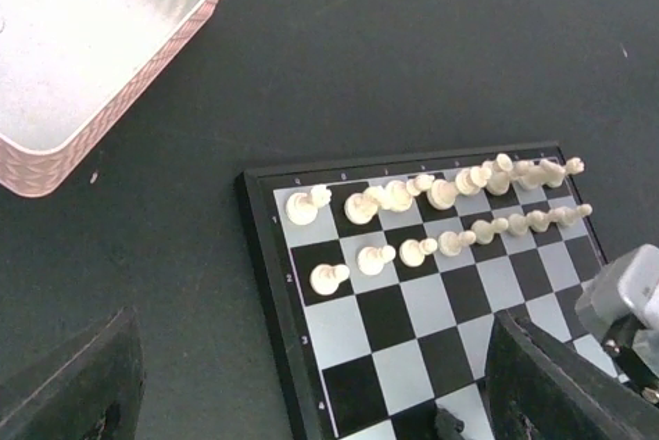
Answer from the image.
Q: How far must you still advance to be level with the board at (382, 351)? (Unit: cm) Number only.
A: 14.5
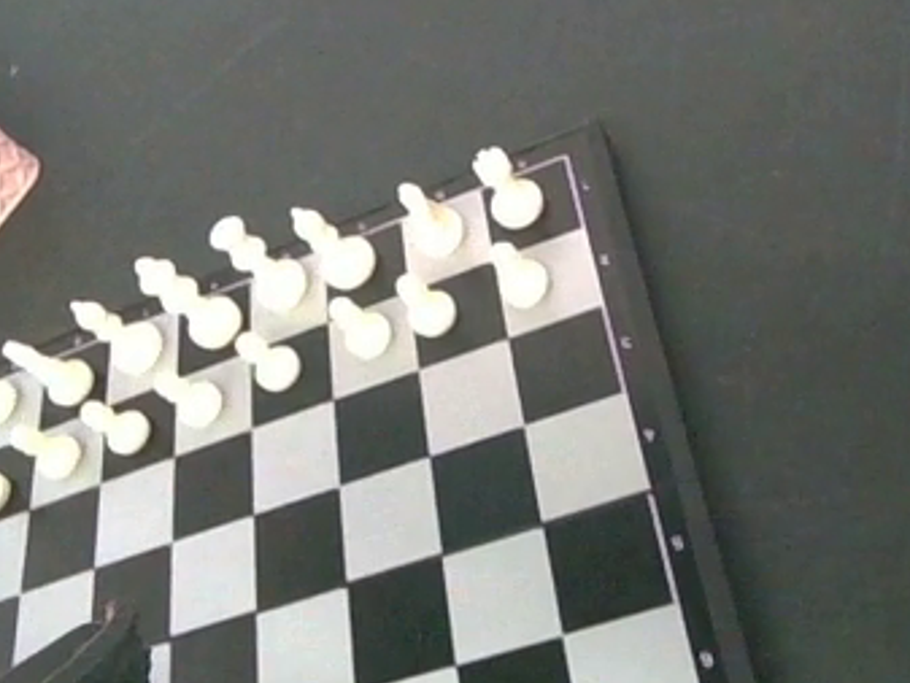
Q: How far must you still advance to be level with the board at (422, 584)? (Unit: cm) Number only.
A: 16.7
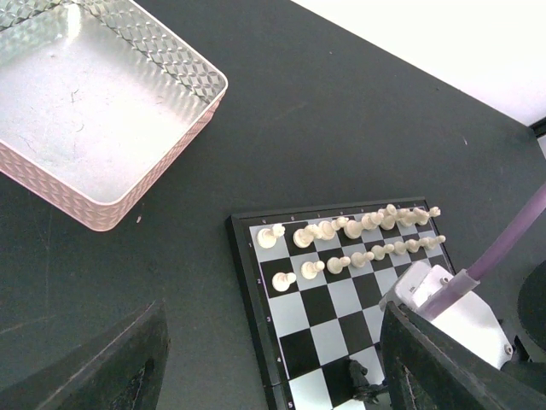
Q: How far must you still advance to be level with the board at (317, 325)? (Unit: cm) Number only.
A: 14.6
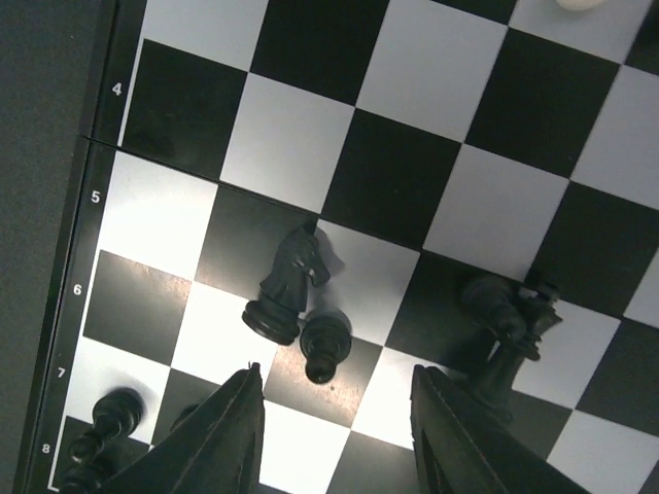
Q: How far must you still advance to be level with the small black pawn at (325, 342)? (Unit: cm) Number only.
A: 2.0
